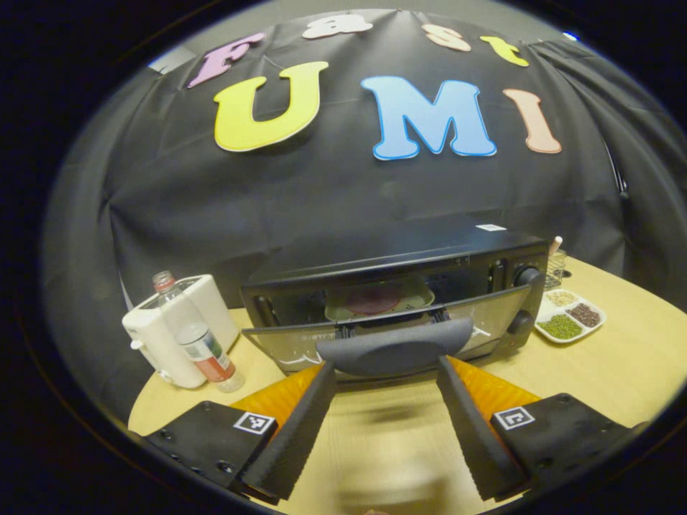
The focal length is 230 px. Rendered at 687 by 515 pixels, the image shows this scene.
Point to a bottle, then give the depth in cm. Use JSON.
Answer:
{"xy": [207, 350], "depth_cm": 27.1}

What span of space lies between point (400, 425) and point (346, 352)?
0.547ft

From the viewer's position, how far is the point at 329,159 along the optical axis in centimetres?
54.0

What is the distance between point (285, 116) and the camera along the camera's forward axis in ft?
1.620

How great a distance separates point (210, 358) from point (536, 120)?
115.1 cm

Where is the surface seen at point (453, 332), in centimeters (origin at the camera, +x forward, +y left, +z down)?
(14.3, -7.8, 6.2)

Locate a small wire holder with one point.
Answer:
[555,266]

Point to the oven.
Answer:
(393, 300)

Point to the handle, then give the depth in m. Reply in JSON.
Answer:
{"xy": [393, 350], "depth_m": 0.143}

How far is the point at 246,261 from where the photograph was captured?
0.615 meters

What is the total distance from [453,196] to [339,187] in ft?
0.995

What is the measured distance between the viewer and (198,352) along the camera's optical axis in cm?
26.0

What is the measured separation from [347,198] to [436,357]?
495 millimetres

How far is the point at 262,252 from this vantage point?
1.991ft

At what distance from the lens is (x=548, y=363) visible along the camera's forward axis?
19.5 cm

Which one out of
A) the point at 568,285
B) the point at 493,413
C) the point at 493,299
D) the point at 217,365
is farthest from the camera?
the point at 568,285

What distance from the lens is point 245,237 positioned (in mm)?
596

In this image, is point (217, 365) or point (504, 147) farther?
point (504, 147)

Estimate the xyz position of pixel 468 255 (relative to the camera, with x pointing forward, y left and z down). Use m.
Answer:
(0.192, -0.117, -0.002)

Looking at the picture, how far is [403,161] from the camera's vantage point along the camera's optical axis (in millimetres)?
531

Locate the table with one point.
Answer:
(608,372)

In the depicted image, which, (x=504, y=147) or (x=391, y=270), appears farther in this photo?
(x=504, y=147)

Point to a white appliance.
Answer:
(153, 335)
